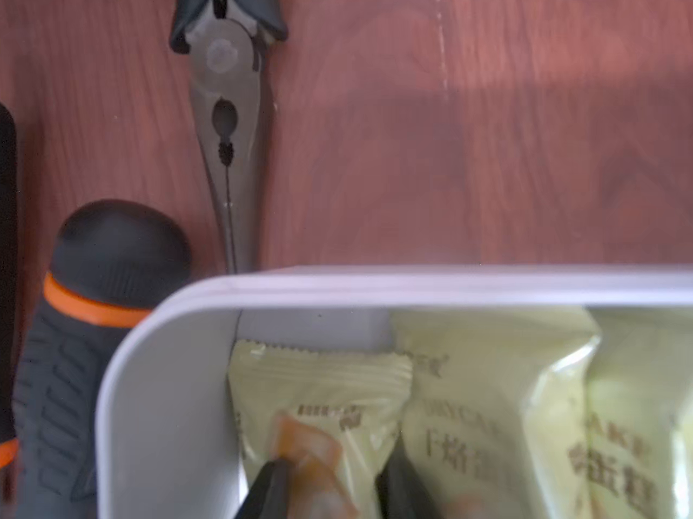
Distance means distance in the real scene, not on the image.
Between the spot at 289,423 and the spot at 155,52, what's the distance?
114 mm
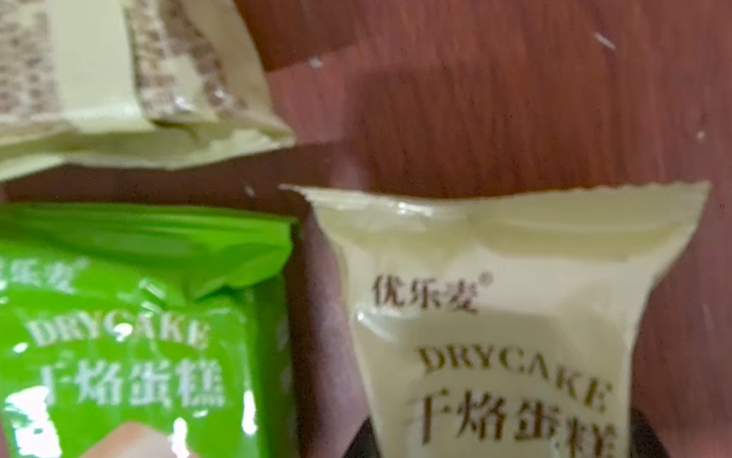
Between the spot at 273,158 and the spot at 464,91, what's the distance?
32 mm
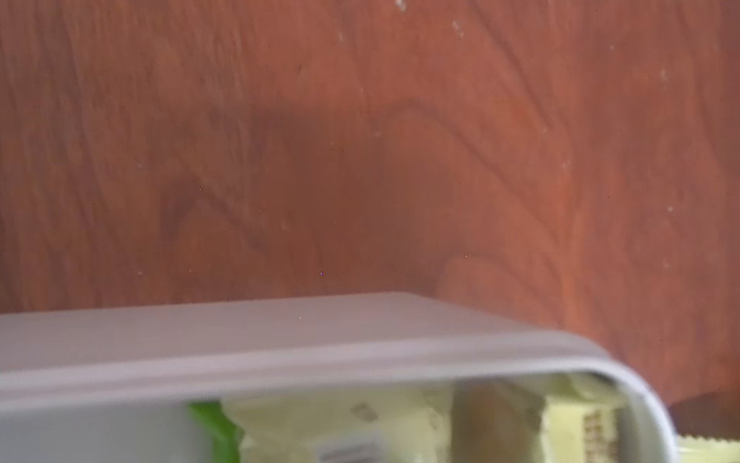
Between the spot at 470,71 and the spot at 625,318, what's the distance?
85 mm
